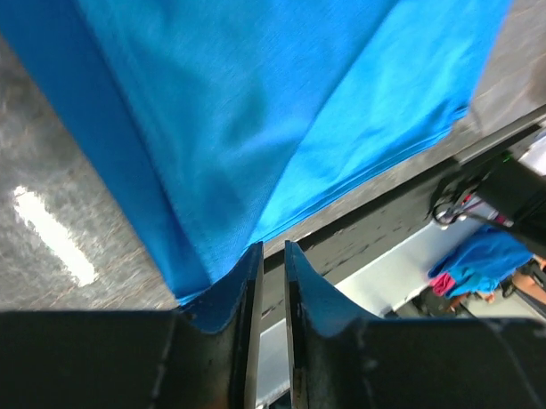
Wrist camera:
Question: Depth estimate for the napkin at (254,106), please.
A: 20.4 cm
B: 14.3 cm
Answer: B

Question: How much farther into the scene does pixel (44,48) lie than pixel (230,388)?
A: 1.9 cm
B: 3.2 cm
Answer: B

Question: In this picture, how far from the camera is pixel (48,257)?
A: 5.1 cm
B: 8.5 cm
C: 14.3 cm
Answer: C

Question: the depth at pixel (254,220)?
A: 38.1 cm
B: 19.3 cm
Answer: B

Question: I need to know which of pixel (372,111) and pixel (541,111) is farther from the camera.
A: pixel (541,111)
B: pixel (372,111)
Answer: A

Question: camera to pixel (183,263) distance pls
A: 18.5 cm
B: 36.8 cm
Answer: A

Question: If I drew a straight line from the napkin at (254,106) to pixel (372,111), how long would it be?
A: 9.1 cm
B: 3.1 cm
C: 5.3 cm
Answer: A

